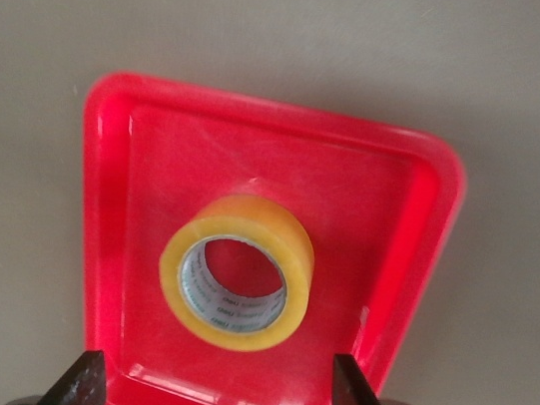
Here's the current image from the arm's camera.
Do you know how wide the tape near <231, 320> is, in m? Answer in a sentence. The real width of the tape near <231, 320> is roughly 0.122 meters.
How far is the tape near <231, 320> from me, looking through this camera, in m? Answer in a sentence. Along the camera's viewing axis, the tape near <231, 320> is 0.311 meters out.
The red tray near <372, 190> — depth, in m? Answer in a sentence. Seen from the camera, the red tray near <372, 190> lies at a depth of 0.281 meters.
